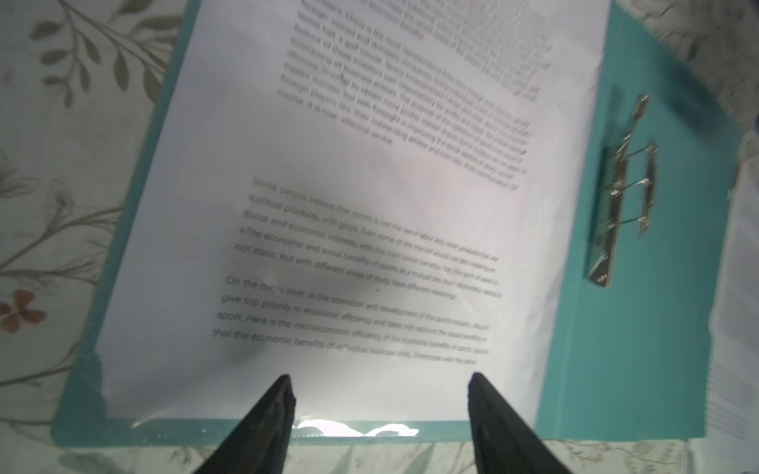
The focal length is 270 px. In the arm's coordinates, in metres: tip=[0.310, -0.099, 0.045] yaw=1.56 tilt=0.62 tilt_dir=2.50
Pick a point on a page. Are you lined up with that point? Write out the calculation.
Page: at (349, 237)
Where the gripper would land if it went straight down: (350, 356)
Offset right in the image ~ -0.002 m
Offset up in the image ~ 0.052 m
Image right, in the arm's axes = (cos(yaw), sin(yaw)) = (cos(1.56), sin(1.56)) = (0.011, 1.000)
Image up, in the arm's axes = (-sin(yaw), cos(yaw)) = (-1.000, 0.011)
Move = offset right * image right + offset up * image up = -0.002 * (0.011, 1.000) + 0.052 * (-1.000, 0.011) = (-0.052, -0.001) m
Goal = tip + move = (0.310, -0.099) + (-0.052, -0.001) = (0.258, -0.100) m
Distance to move = sqrt((-0.052)**2 + (-0.001)**2) = 0.052 m
Lined up (within 0.02 m)? 0.052 >= 0.02, so no
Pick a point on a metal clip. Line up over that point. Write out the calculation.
Metal clip: at (615, 185)
Where the gripper would land if it went straight down: (350, 356)
Offset right in the image ~ 0.207 m
Offset up in the image ~ 0.090 m
Image right, in the arm's axes = (cos(yaw), sin(yaw)) = (cos(1.56), sin(1.56)) = (0.011, 1.000)
Image up, in the arm's axes = (-sin(yaw), cos(yaw)) = (-1.000, 0.011)
Move = offset right * image right + offset up * image up = 0.207 * (0.011, 1.000) + 0.090 * (-1.000, 0.011) = (-0.088, 0.208) m
Goal = tip + move = (0.310, -0.099) + (-0.088, 0.208) = (0.222, 0.109) m
Distance to move = sqrt((-0.088)**2 + 0.208**2) = 0.226 m
Lined up already (within 0.02 m)? 0.226 >= 0.02, so no
